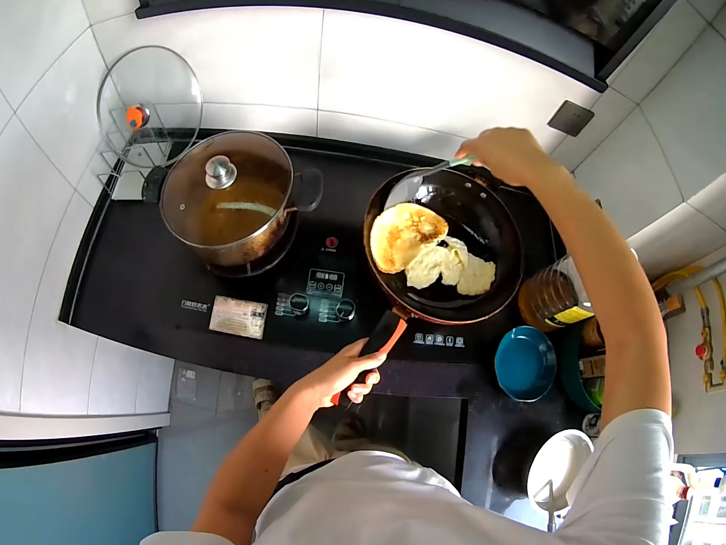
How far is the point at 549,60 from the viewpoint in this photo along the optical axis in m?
0.421

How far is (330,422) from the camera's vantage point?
1498 millimetres

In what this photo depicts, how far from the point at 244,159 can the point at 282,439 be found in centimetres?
50.5

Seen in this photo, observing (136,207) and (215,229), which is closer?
(215,229)

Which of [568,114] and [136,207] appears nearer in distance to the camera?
[568,114]

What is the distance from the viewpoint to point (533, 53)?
1.378ft

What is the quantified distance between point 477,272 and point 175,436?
151.8cm

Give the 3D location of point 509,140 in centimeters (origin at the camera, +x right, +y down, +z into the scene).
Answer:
(18.1, -16.7, 36.4)

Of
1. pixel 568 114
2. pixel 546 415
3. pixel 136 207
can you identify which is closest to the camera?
pixel 568 114

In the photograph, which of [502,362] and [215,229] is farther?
[502,362]

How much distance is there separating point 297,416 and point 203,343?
360 millimetres

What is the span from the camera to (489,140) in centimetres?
38.3

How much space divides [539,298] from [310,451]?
572 millimetres

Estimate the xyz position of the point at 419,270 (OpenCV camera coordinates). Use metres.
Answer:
(0.109, -0.003, 0.639)

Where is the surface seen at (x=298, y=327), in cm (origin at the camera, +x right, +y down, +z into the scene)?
(-13.6, 11.5, 68.2)

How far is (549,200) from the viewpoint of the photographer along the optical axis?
320 mm

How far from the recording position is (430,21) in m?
0.415

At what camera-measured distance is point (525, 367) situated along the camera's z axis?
2.168 feet

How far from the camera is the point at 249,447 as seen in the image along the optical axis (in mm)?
350

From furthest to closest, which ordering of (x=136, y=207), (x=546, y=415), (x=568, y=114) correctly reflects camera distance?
1. (x=136, y=207)
2. (x=546, y=415)
3. (x=568, y=114)

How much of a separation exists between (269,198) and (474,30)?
499mm

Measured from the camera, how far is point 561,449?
0.547m

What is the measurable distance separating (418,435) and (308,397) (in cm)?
82.5
